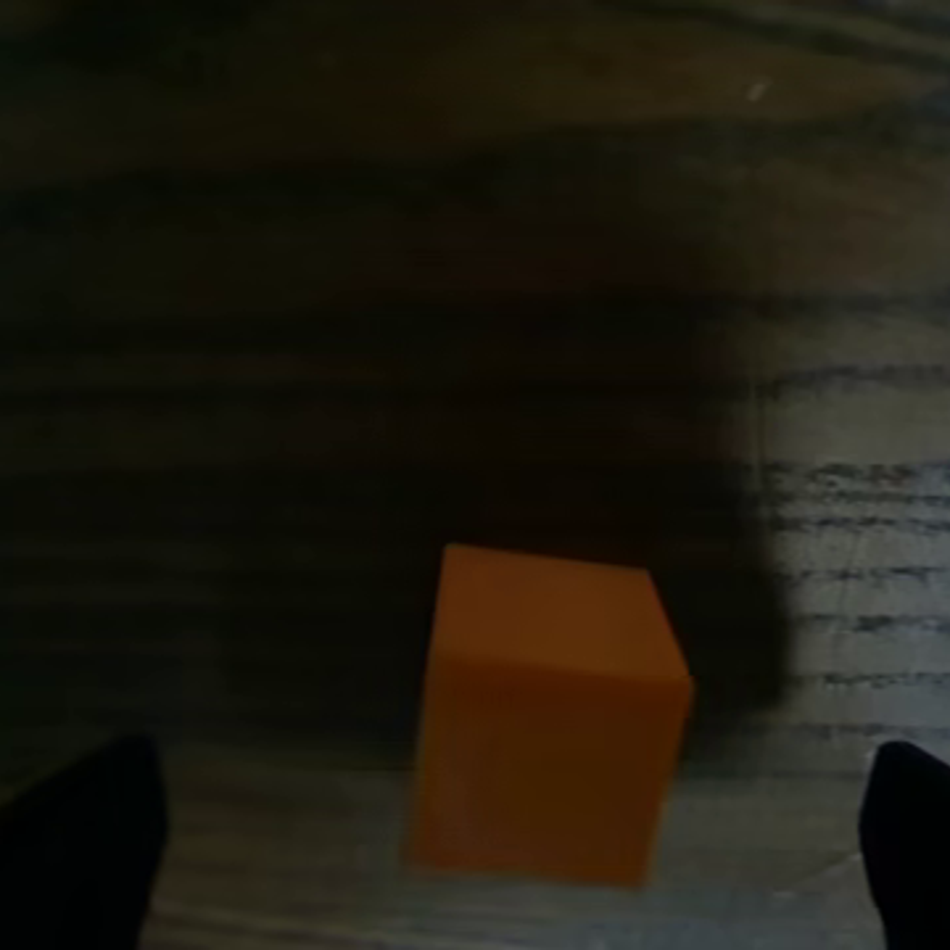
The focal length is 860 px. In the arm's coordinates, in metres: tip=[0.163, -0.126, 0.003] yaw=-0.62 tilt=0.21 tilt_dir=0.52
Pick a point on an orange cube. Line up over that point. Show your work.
Orange cube: pixel (558, 676)
Going straight down, the gripper lands at: (503, 793)
Gap right in the picture: about 0.005 m
Gap up in the picture: about 0.019 m
Picture right, in the arm's axes = (cos(yaw), sin(yaw)) = (cos(-0.62), sin(-0.62)) = (0.814, -0.581)
Picture up, in the arm's axes = (-sin(yaw), cos(yaw)) = (0.581, 0.814)
Move = gap right * picture right + gap up * picture up = 0.005 * (0.814, -0.581) + 0.019 * (0.581, 0.814) = (0.015, 0.013) m
New position = tip + move = (0.163, -0.126) + (0.015, 0.013) = (0.178, -0.113) m
Distance to move = sqrt(0.015^2 + 0.013^2) = 0.01985 m
Lined up before the move (within 0.02 m)? 0.01985 < 0.02, so yes
